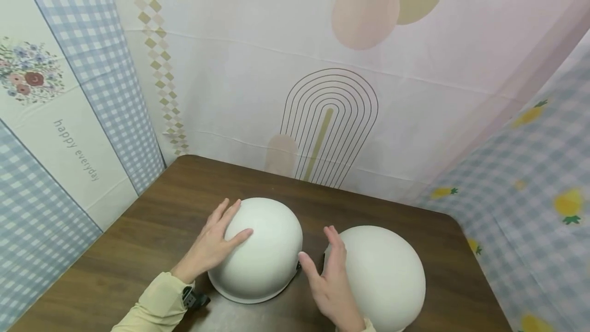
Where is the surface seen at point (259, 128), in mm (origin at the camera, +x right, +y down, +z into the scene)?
(-101, -125, 656)

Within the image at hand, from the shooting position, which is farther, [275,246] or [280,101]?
[280,101]

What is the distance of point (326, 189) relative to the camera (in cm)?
77.2

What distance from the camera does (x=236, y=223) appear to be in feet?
1.51

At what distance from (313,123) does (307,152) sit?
0.11m

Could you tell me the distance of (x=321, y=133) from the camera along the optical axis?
2.109 ft

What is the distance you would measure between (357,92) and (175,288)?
1.874 ft

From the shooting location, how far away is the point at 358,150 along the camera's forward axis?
0.65 m

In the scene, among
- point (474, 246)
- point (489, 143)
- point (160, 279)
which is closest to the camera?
point (160, 279)

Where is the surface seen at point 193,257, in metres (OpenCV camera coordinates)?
(-0.173, 0.176, 0.383)

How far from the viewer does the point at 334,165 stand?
0.71 metres

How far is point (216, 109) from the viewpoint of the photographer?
0.63 meters

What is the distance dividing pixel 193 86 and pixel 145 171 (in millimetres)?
291

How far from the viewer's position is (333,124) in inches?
24.37

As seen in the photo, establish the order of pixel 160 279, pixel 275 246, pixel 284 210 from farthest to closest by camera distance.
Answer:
pixel 284 210 > pixel 275 246 > pixel 160 279

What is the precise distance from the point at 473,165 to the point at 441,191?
0.13m

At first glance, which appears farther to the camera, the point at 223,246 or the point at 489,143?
the point at 489,143

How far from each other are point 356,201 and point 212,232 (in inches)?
20.26

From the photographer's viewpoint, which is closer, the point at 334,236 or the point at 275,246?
the point at 334,236

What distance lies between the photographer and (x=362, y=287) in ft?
1.29

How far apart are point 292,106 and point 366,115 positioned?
196 mm

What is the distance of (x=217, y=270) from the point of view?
44.2 centimetres

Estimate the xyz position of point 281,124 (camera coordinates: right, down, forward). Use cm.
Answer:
(-3.4, -13.4, 63.4)
